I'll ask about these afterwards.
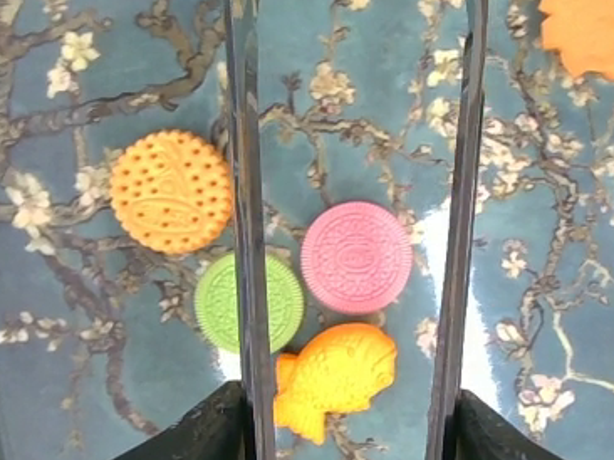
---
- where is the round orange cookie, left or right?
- Left.
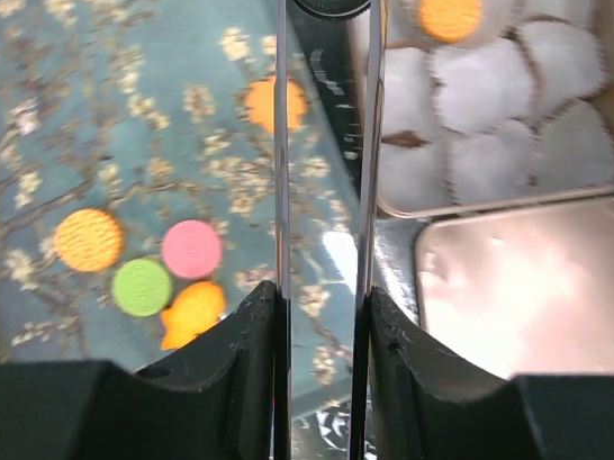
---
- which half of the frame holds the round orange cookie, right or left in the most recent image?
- Left.
